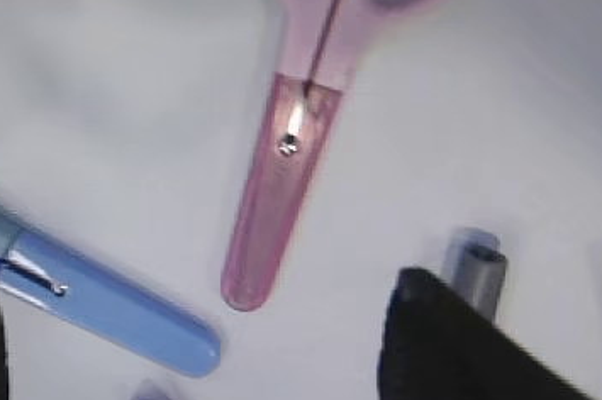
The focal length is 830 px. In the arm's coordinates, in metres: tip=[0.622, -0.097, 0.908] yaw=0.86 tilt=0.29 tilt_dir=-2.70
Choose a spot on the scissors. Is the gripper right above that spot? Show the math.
Scissors: pixel (334, 12)
Where the gripper would land: (284, 101)
Gap right in the image ≈ 0.012 m
Gap up in the image ≈ 0.023 m
Image right, in the arm's axes = (cos(yaw), sin(yaw)) = (cos(0.86), sin(0.86)) = (0.652, 0.758)
Image up, in the arm's axes = (-sin(yaw), cos(yaw)) = (-0.758, 0.652)
Move = gap right · image right + gap up · image up = 0.012 · (0.652, 0.758) + 0.023 · (-0.758, 0.652) = (-0.010, 0.024) m
Goal = tip + move = (0.622, -0.097) + (-0.010, 0.024) = (0.612, -0.073) m
Distance to move = √((-0.010)² + 0.024²) = 0.026 m
Lined up (within 0.02 m)? 0.026 ≥ 0.02, so no
